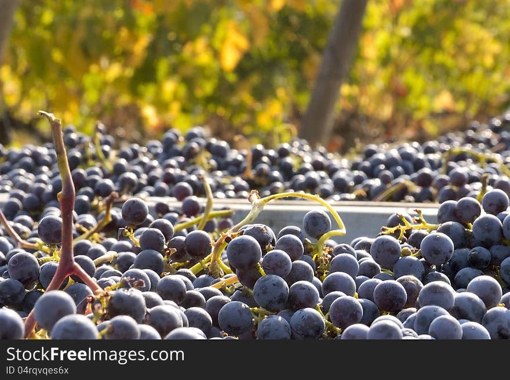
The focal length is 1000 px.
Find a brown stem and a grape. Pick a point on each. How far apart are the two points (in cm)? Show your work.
Brown stem: at (66, 222), depth ≈ 34.9 cm
Grape: at (74, 328), depth ≈ 32.9 cm
Offset in the image plane ≈ 3.5 cm
Depth offset = 34.9 − 32.9 = 2.0 cm
Straight-line distance = √(offset in the image plane² + depth offset²) = √(3.5² + 2.0²) = 4.0 cm
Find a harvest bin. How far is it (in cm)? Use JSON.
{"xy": [297, 209], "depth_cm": 58.6}
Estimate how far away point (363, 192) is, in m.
0.652
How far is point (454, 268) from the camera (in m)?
0.433
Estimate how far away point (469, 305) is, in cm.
37.9
